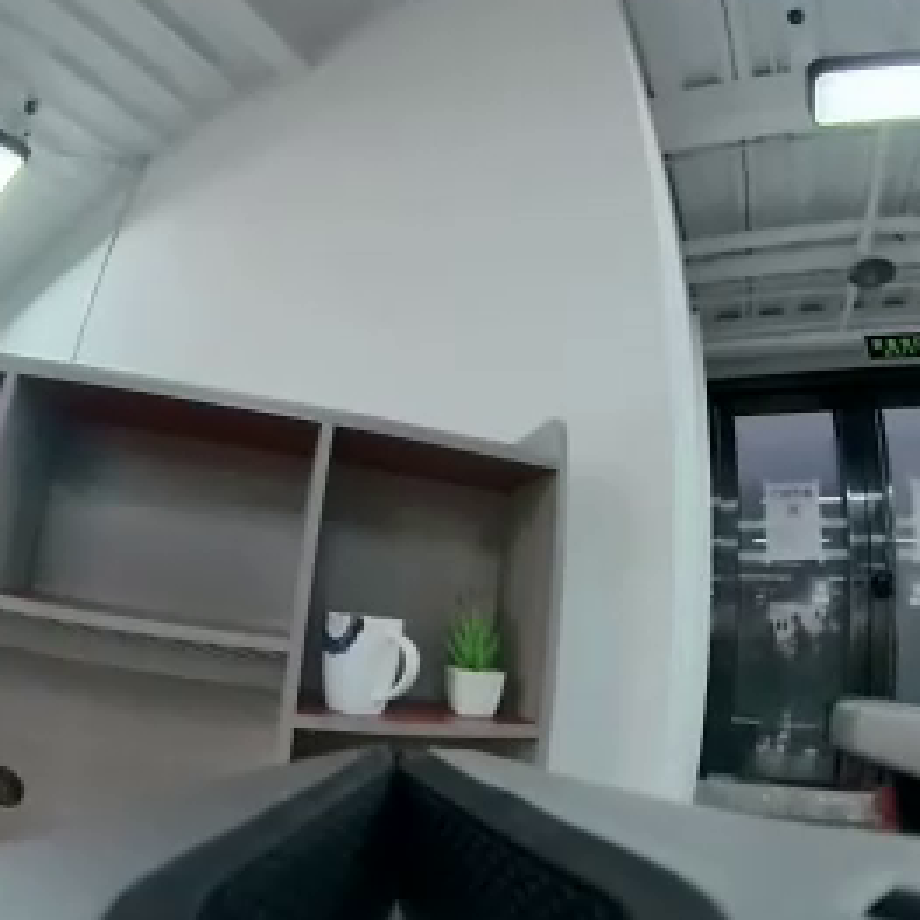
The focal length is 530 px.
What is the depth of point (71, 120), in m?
1.751
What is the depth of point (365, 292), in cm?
99.4
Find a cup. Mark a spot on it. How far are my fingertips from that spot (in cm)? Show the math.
Where the fingertips would meet: pixel (429, 733), depth ≈ 11.0 cm
Cup: pixel (372, 659), depth ≈ 47.4 cm
Ahead = object depth − fingertip depth = 47.4 − 11.0 = 36.4 cm
Right of the fingertips ≈ -2.7 cm
Down from the fingertips ≈ 10.3 cm
Distance = √(ahead² + right² + down²) = √(36.4² + (-2.7)² + 10.3²) = 37.9 cm
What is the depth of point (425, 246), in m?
0.936
